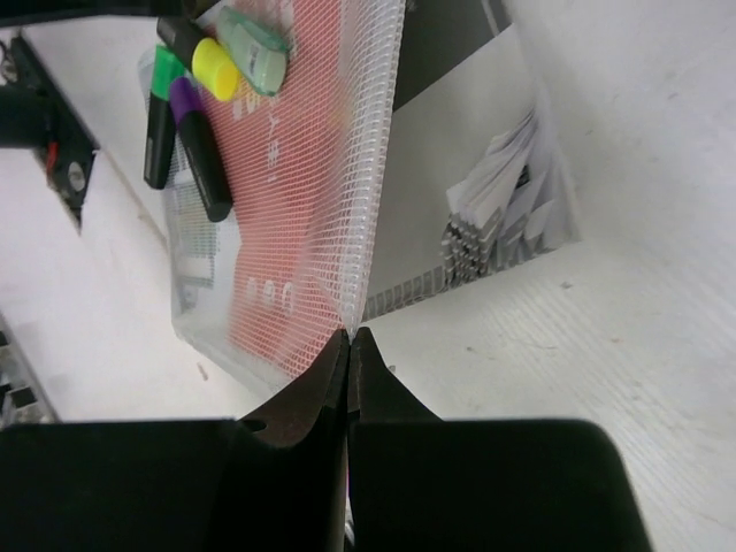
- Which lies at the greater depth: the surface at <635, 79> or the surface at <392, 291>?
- The surface at <392, 291>, by depth.
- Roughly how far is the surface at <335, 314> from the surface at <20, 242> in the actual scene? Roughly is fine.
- Best guess: 68cm.
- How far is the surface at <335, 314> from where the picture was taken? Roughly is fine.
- 15cm from the camera.
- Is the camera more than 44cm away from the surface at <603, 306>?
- No
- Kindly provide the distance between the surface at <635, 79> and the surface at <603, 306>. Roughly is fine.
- About 10cm apart.
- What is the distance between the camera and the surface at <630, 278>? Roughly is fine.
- Maybe 20cm.
